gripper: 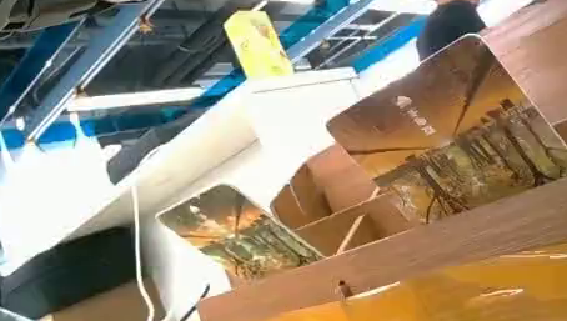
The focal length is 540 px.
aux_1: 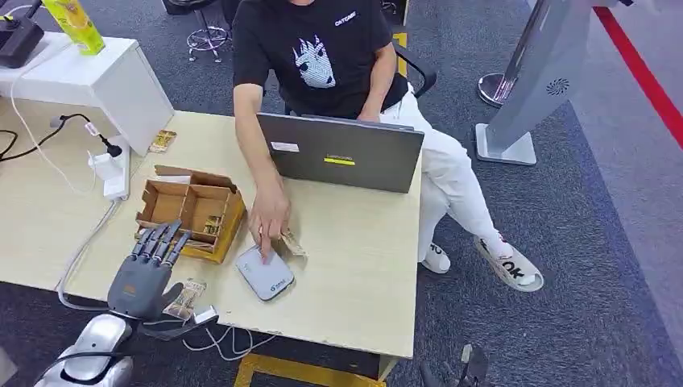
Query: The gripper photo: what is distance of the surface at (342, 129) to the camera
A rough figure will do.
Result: 162 mm
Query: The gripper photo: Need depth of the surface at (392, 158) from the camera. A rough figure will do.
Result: 161 mm
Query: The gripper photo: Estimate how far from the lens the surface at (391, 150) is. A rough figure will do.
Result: 160 mm
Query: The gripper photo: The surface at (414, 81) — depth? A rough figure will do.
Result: 143 mm
